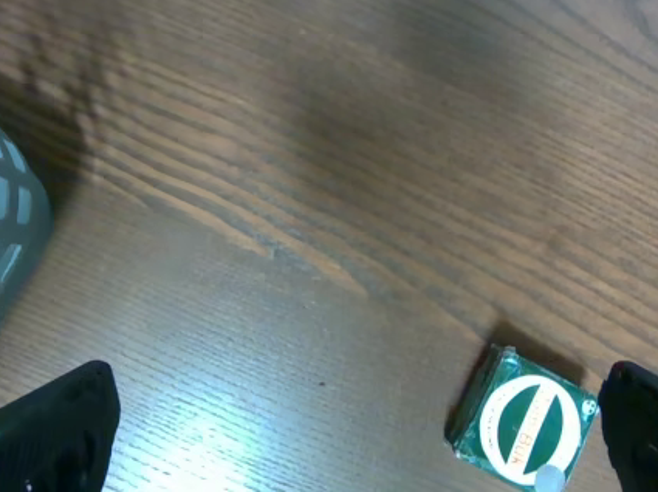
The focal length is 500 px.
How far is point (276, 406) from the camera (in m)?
0.280
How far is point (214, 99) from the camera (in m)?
0.302
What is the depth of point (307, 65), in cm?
31.0
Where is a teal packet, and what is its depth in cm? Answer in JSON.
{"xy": [522, 423], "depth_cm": 26.7}
